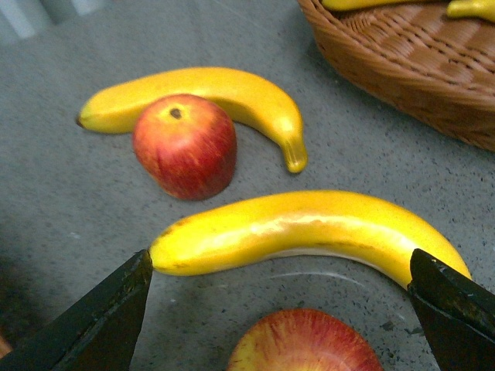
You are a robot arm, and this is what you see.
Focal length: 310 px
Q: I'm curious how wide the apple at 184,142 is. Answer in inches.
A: 3.0 in
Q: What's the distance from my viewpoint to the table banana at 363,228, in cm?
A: 17.7 cm
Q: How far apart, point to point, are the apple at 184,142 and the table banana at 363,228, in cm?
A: 11.7 cm
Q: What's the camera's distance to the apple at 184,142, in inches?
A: 7.3 in
